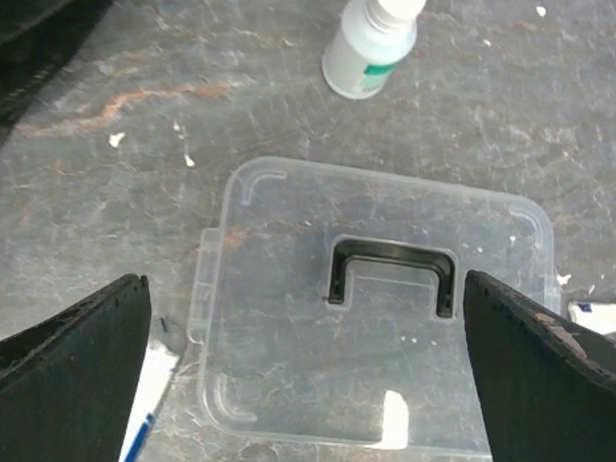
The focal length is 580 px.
Check whether the distance from the camera to the spot at pixel x=551, y=422 is below 7 inches.
(1) Yes
(2) No
(1) Yes
Check whether the distance from the camera to the spot at pixel x=275, y=394 is below 7.3 inches.
(1) Yes
(2) No
(2) No
Check whether the distance from the camera to the spot at pixel x=332, y=271 is below 7 inches.
(1) Yes
(2) No
(2) No
Check whether the distance from the camera to the spot at pixel x=145, y=130 is below 30 inches.
(1) Yes
(2) No
(1) Yes
Check whether the distance from the camera to the spot at pixel x=231, y=422 is below 25 inches.
(1) No
(2) Yes
(2) Yes
